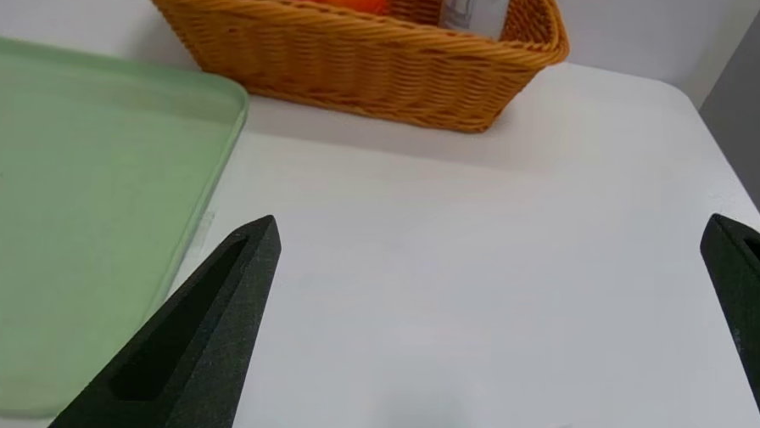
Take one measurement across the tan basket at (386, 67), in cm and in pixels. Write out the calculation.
Physical span ≈ 26.2 cm
Opposite edges: (152, 1), (566, 53)
Span in pixels = √((566 − 152)² + (53 − 1)²) = 417 px
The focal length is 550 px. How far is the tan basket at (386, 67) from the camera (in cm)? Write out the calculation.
Depth = focal length × physical span ÷ span in pixels = 550 × 26.2 ÷ 417 = 34.6 cm
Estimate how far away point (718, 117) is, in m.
0.71
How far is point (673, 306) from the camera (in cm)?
34.3
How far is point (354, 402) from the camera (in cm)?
25.6
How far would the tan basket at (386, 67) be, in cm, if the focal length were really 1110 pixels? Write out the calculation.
Depth = focal length × physical span ÷ span in pixels = 1110 × 26.2 ÷ 417 = 69.7 cm
